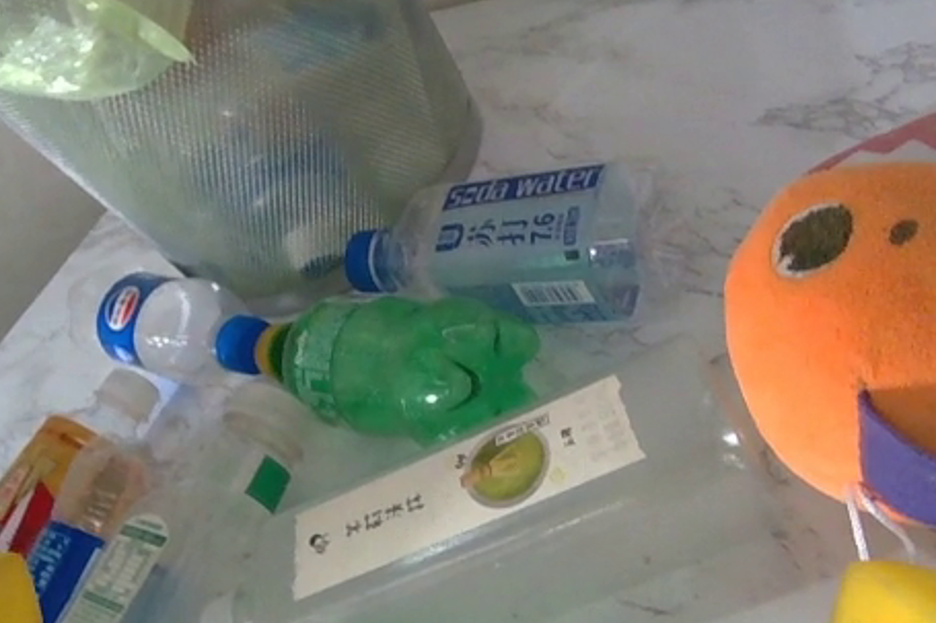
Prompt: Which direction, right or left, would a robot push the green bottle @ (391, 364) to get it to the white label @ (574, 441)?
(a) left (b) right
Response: b

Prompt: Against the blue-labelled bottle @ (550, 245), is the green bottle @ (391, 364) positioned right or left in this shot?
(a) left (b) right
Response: a

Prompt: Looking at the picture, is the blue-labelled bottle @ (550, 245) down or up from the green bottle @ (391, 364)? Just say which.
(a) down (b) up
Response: b

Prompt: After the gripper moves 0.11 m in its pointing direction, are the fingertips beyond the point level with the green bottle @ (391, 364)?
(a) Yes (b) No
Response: b

